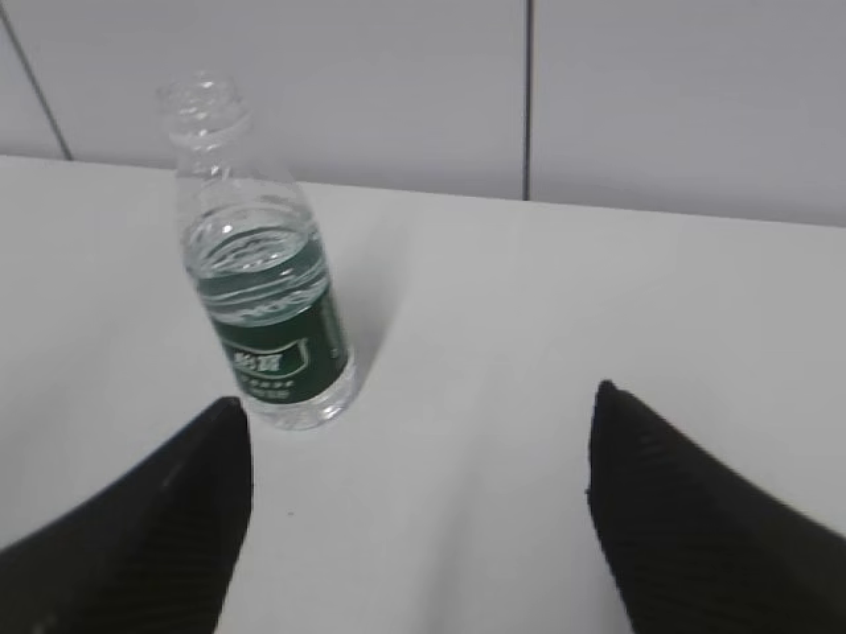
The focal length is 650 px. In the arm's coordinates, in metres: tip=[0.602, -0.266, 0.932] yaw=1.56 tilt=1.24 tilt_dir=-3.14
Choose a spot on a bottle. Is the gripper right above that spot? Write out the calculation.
Bottle: pixel (263, 283)
Going straight down, the gripper lands: below the image
Error right in the image ≈ -0.065 m
Error up in the image ≈ 0.127 m
Image right, in the arm's axes = (cos(yaw), sin(yaw)) = (cos(1.56), sin(1.56)) = (0.011, 1.000)
Image up, in the arm's axes = (-sin(yaw), cos(yaw)) = (-1.000, 0.011)
Move = error right × image right + error up × image up = -0.065 × (0.011, 1.000) + 0.127 × (-1.000, 0.011) = (-0.128, -0.064) m
Target = tip + move = (0.602, -0.266) + (-0.128, -0.064) = (0.474, -0.330) m
Length of the move = √((-0.128)² + (-0.064)²) = 0.143 m
Lined up (within 0.02 m)? 0.143 ≥ 0.02, so no
